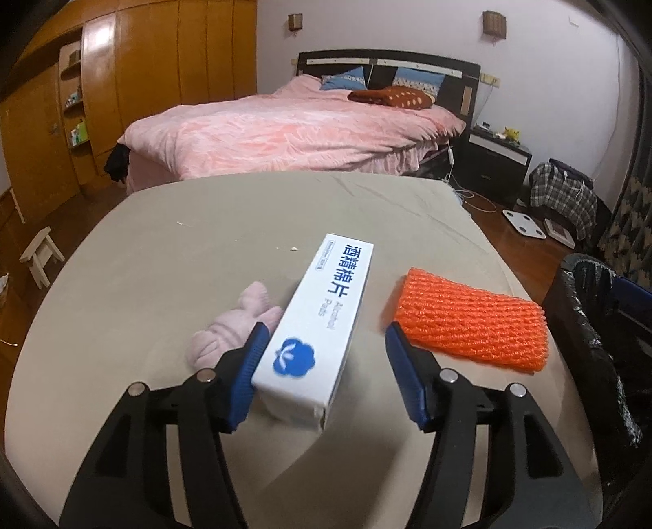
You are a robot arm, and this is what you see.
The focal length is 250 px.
In terms of distance to the camera, between the bed at (294, 130) and the grey table at (171, 261) the larger belongs to the bed.
The picture puts the pink cloth at (236, 326) at a depth of 126mm.
In this image, the depth of the surface at (164, 361) is roughly 140mm.
A straight line from the surface at (530, 185) to the pink cloth at (236, 326) would be 2224mm long.
